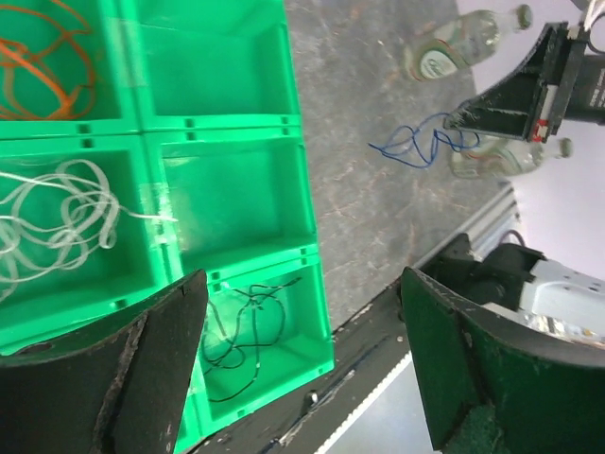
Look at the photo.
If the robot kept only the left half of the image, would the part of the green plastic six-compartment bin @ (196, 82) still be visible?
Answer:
Yes.
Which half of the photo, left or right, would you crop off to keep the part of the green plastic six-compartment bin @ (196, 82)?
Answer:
Right.
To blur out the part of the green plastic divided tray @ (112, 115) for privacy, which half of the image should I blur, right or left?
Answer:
Left.
